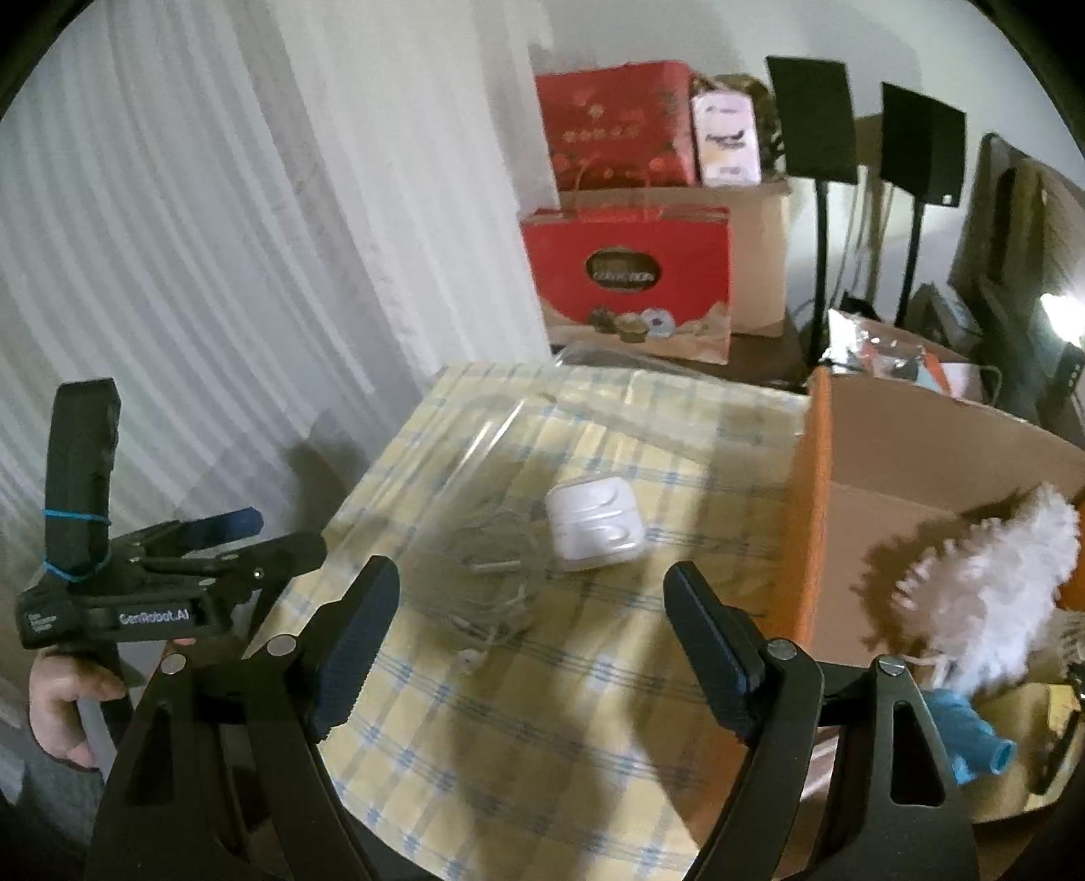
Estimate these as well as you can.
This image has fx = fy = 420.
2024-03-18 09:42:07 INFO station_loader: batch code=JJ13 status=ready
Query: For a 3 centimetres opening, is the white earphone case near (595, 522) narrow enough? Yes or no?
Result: No.
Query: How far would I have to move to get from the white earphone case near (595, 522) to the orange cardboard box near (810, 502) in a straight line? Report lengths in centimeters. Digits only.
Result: 13.5
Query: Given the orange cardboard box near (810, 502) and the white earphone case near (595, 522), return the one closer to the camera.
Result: orange cardboard box
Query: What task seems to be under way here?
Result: Someone seems to be using hand-held grippers to handle small items on a cloth-covered table.
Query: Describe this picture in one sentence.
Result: Black grippers are held over a table with a yellow and blue checked cloth, with a white case and a clear bag on it, an open box on the right, and red gift boxes behind.
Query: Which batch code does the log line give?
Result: JJ13
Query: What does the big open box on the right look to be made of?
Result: Cardboard
